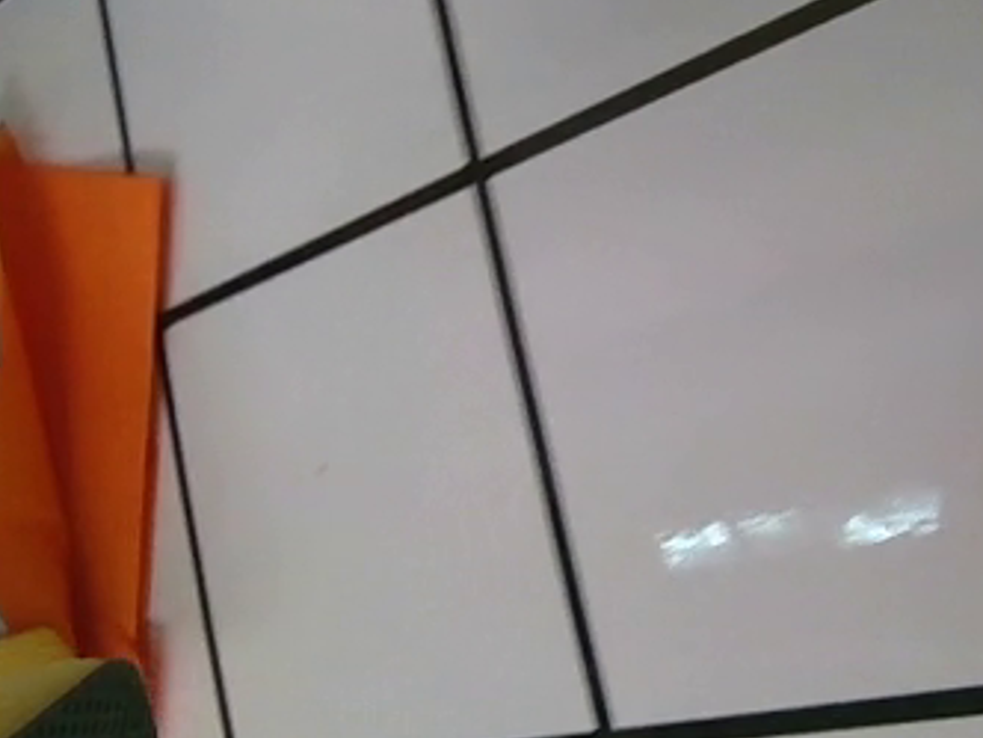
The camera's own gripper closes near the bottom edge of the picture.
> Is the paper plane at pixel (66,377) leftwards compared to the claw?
yes
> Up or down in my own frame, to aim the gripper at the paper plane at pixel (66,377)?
down
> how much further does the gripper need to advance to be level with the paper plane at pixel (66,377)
16.8 cm
